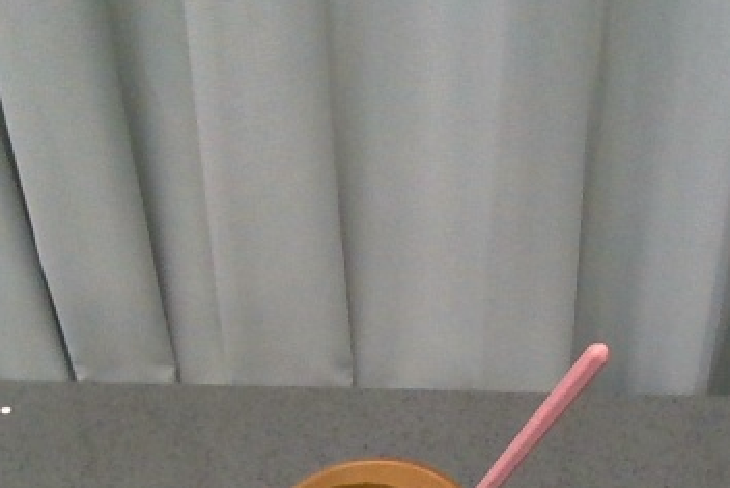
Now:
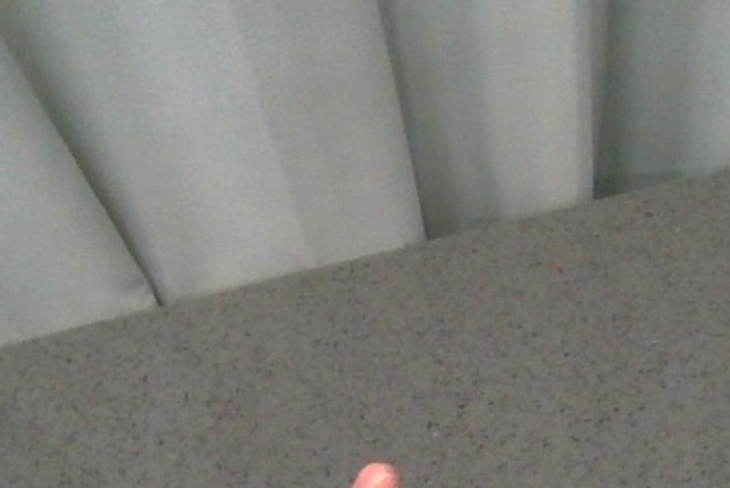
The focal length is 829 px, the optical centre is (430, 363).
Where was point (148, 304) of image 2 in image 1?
[348, 383]
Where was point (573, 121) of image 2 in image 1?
[702, 328]
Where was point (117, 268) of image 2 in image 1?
[337, 348]
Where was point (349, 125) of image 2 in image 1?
[539, 286]
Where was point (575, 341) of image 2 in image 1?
[674, 479]
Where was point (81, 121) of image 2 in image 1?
[356, 238]
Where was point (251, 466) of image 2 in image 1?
out of view
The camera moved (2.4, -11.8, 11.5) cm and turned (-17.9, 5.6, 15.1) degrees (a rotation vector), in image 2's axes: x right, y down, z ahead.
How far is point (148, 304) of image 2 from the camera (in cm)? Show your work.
In image 1: (348, 383)
Lens distortion: small
Without the rotation = (348, 383) rotated by (17.9, -5.6, -15.1) degrees = (234, 152)
Parallax in y = 152 − 304 = -152 px
Pixels from centre = 152 − 363 = -211 px
Depth = (focal length × move down − pixels from centre × move ahead) / parallax = (829 × (-11.8) − (-211) × 11.5) / (-152) = (-9782.2 − (-2426.5)) / (-152) = -7355.7 / (-152) = 48.4 cm
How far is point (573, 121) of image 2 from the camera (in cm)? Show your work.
In image 1: (702, 328)
Lens distortion: small
Without the rotation = (702, 328) rotated by (17.9, -5.6, -15.1) degrees = (578, -1)
Parallax in y = -1 − 121 = -122 px
Pixels from centre = -1 − 363 = -364 px
Depth = (focal length × move down − pixels from centre × move ahead) / parallax = (829 × (-11.8) − (-364) × 11.5) / (-122) = (-9782.2 − (-4186)) / (-122) = -5596.2 / (-122) = 45.9 cm
